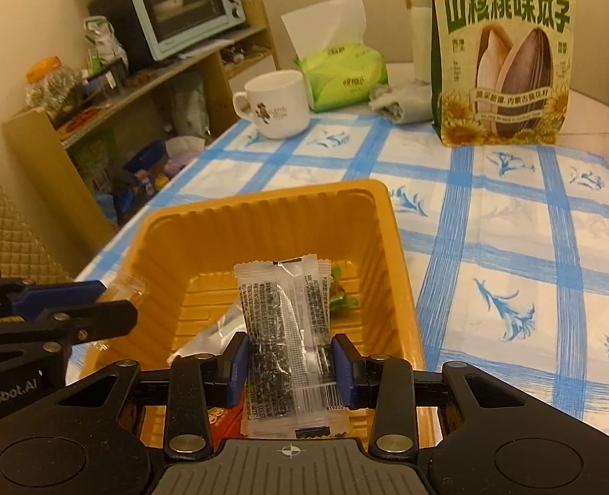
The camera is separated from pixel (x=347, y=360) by 0.108 m.
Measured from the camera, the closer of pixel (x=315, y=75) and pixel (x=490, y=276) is pixel (x=490, y=276).
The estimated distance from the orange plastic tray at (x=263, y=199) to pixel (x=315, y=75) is 0.316 m.
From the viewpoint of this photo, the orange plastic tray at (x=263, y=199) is 0.285 m away.
